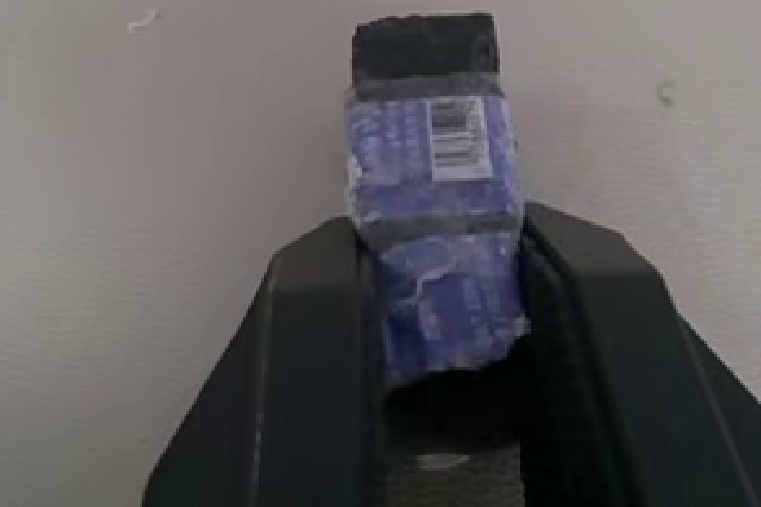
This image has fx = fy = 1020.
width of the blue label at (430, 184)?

approximately 0.5 inches

